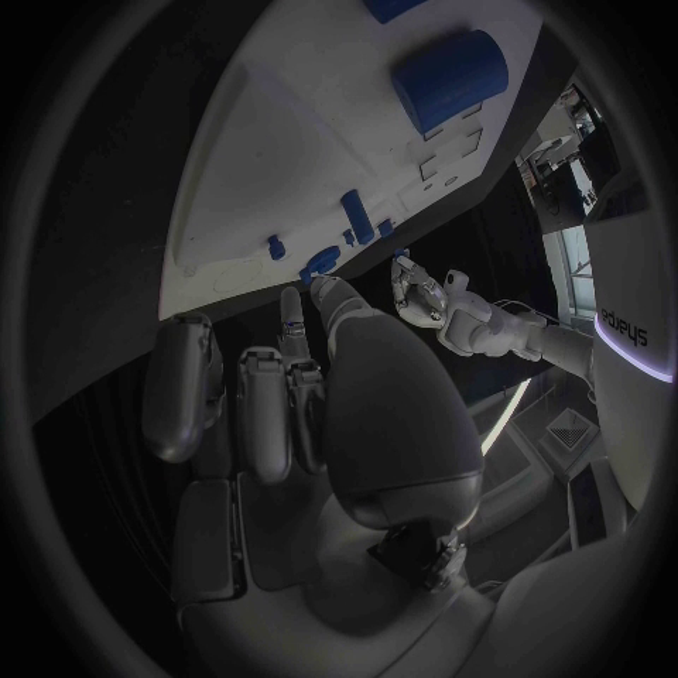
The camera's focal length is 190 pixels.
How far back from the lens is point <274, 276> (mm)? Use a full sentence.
Point <274, 276> lies at roughly 266 mm from the camera.
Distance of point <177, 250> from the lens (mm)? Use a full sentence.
The z-distance from the camera to point <177, 250> is 90 mm.
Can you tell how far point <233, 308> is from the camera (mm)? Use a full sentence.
The range from the camera to point <233, 308> is 304 mm.
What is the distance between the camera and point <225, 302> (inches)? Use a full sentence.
The distance from the camera to point <225, 302> is 10.2 in.
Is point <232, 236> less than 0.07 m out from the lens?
no
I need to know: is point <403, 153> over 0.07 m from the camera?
yes
